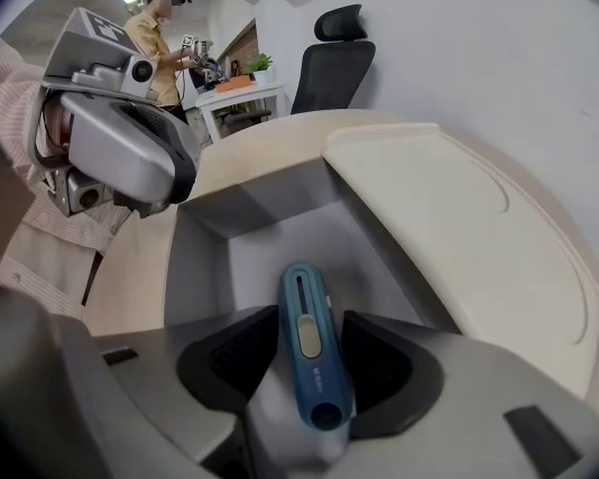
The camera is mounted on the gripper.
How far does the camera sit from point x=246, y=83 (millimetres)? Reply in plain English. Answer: Close to 899 millimetres.
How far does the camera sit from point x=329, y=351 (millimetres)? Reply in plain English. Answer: Close to 92 millimetres.
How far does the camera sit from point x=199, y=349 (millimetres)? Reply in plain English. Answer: Close to 58 millimetres.
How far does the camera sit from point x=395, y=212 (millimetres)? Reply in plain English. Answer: Close to 79 millimetres.
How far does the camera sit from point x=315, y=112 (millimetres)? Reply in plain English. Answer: Close to 399 millimetres.
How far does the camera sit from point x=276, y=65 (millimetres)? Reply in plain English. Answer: Close to 860 millimetres.
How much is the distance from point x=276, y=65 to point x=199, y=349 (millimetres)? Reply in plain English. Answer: About 1522 millimetres.
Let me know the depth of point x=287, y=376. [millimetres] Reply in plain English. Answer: Close to 99 millimetres.
